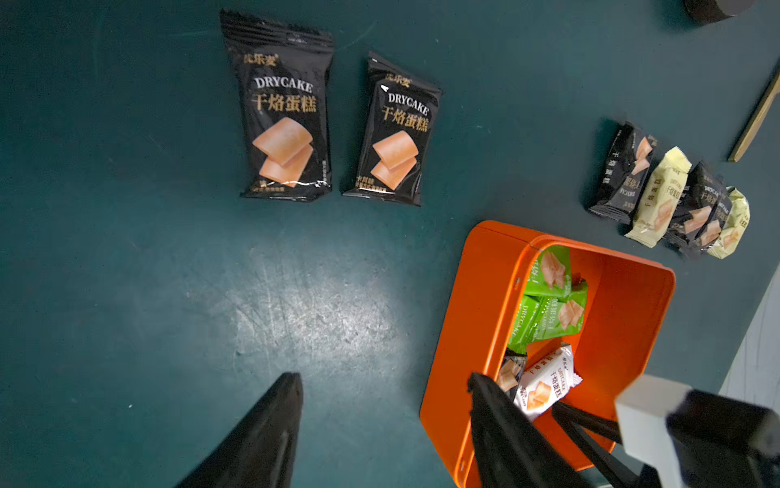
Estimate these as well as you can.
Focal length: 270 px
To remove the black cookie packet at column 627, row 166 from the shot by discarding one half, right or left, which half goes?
Right.
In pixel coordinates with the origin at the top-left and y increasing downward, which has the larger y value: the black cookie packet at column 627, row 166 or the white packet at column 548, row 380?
The white packet.
